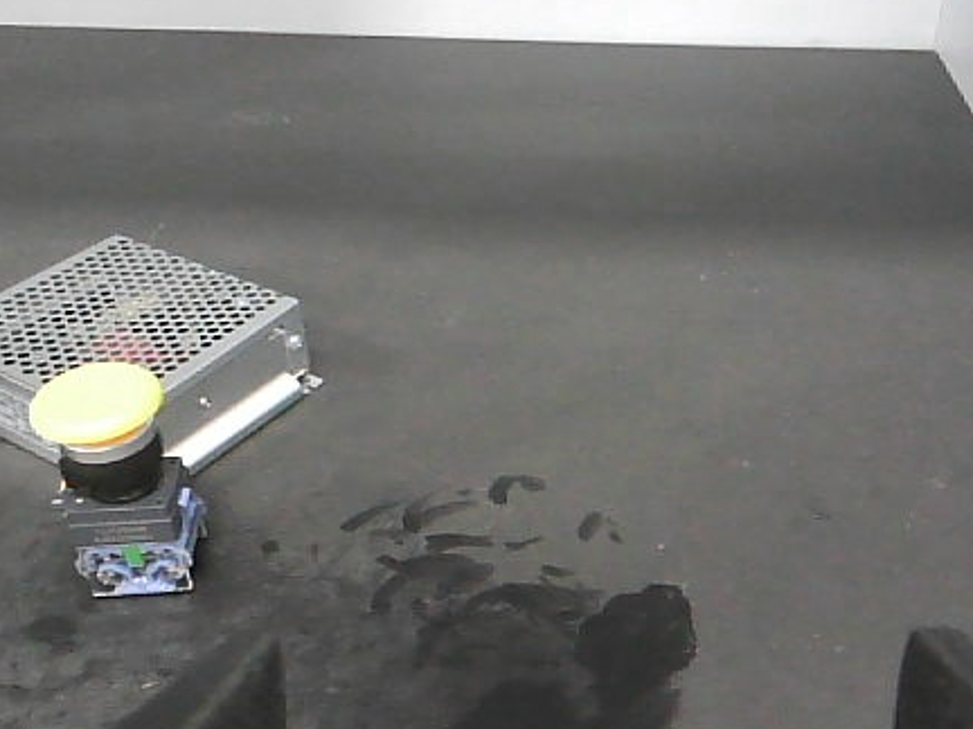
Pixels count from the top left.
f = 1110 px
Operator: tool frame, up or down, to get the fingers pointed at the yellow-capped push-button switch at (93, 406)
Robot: down
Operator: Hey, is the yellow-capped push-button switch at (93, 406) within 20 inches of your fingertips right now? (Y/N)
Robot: Y
